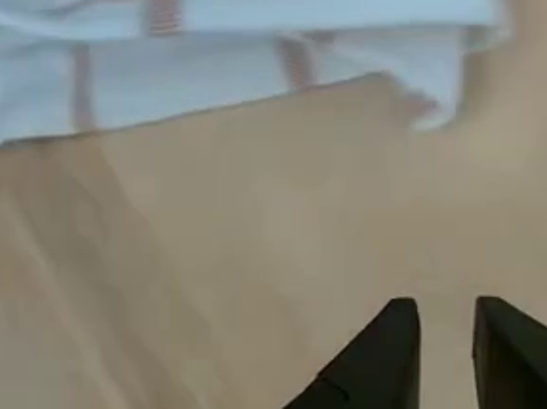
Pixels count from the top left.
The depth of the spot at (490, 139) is 5 inches.
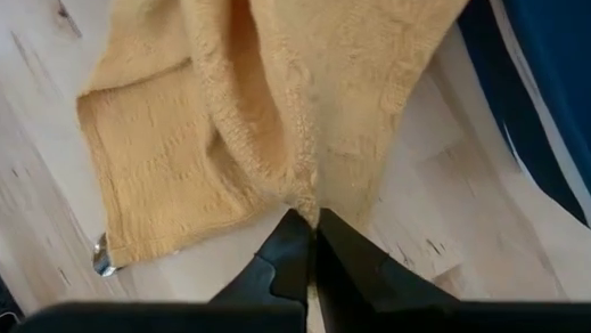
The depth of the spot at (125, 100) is 11 inches.
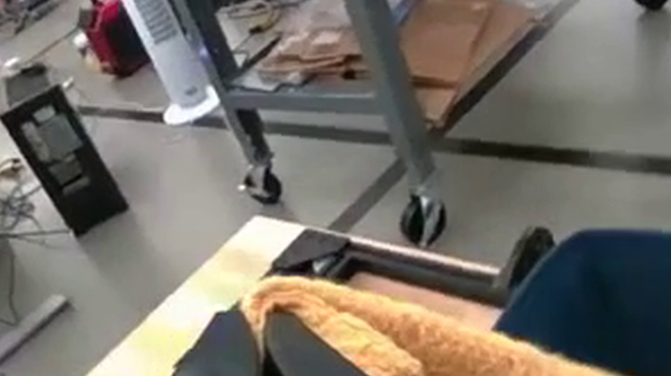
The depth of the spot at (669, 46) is 92 inches.
